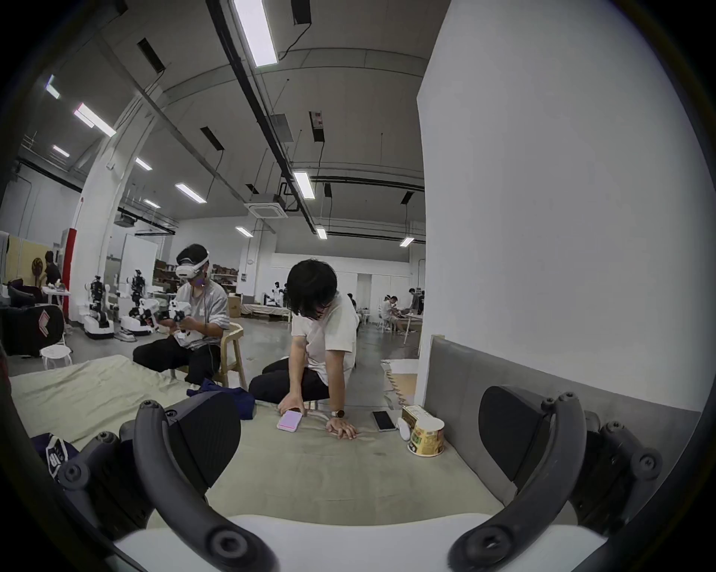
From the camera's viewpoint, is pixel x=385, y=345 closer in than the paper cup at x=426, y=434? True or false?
False
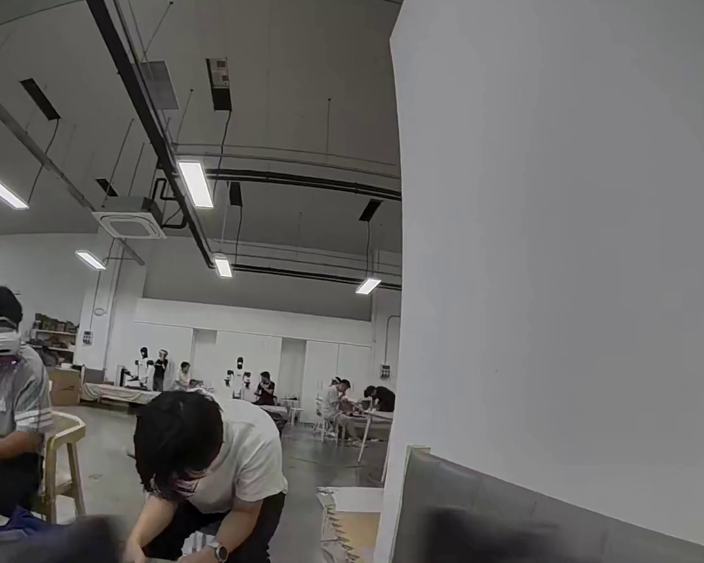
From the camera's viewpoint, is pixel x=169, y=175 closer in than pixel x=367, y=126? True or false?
True
